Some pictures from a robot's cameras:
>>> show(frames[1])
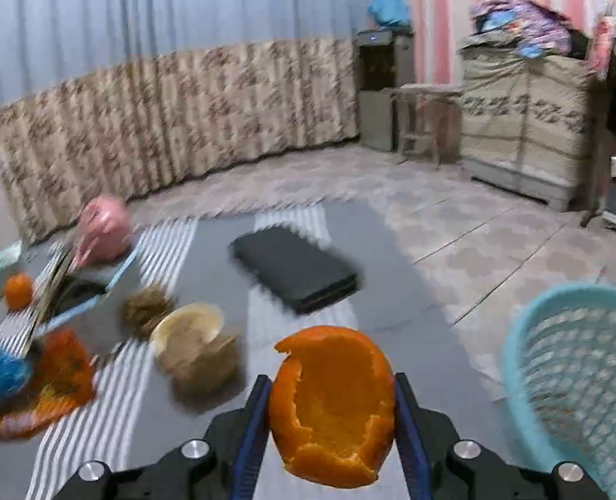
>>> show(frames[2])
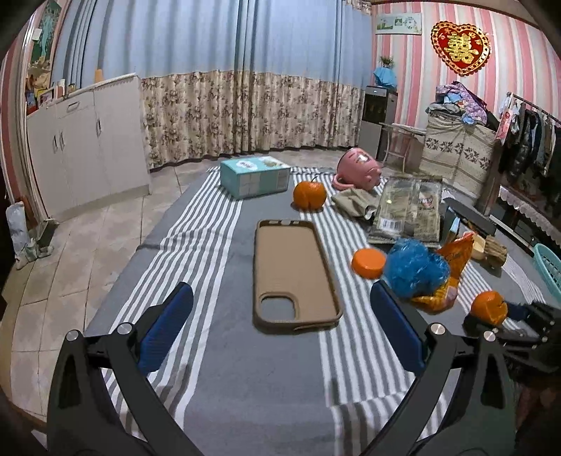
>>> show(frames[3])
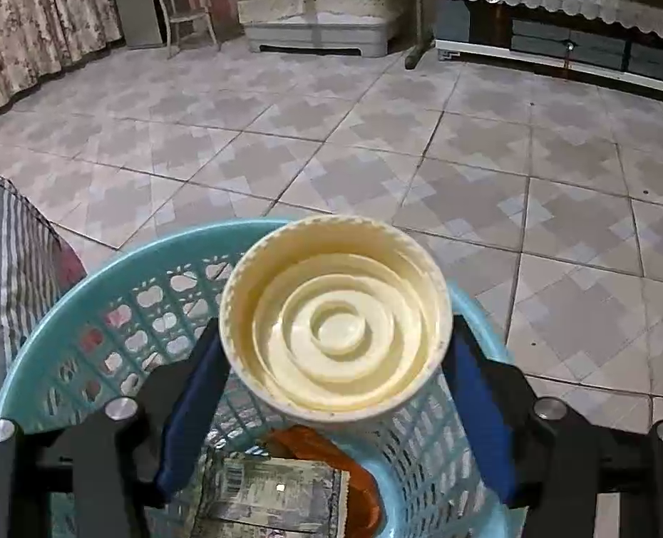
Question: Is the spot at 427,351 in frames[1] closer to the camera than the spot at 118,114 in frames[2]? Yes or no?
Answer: yes

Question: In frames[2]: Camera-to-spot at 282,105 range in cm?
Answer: around 229.2 cm

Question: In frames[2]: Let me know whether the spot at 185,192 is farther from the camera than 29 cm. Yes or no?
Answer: yes

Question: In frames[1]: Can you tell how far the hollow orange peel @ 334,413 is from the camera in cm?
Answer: around 9.6 cm

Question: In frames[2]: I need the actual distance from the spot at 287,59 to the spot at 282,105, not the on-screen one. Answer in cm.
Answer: around 59.2 cm

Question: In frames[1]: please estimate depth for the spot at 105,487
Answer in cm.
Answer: around 5.6 cm

